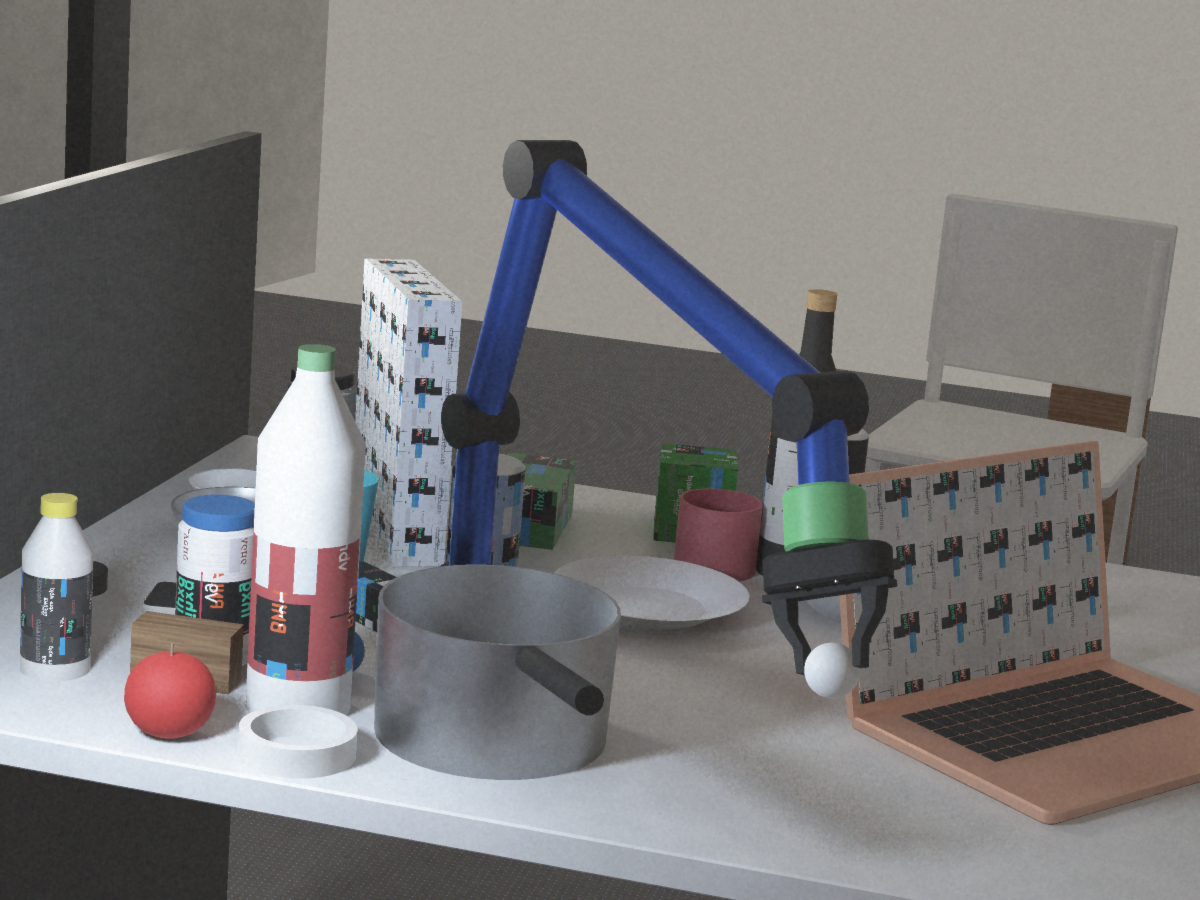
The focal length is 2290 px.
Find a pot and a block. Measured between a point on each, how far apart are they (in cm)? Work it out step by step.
Pot: pixel (494, 685), depth: about 179.9 cm
Block: pixel (194, 641), depth: about 194.2 cm
Difference across the image: about 26.2 cm
Depth difference = 194.2 - 179.9 = 14.3 cm
Distance = sqrt(difference across the image^2 + depth difference^2) = sqrt(26.2^2 + 14.3^2) = 29.8 cm
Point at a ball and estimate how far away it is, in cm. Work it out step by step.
Pixel: (831, 670)
Edges: (820, 645), (842, 696)
Size in the image = sqrt((842 - 820)^2 + (696 - 645)^2) = 56 px
Physical size: about 4.2 cm
Depth = focal length * physical size / size in the image = 2290 * 4.2 / 56 = 171.8 cm
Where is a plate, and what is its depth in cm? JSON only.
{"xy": [660, 590], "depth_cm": 230.3}
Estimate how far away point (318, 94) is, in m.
7.18
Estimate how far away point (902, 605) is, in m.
2.02
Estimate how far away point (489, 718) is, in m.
1.81
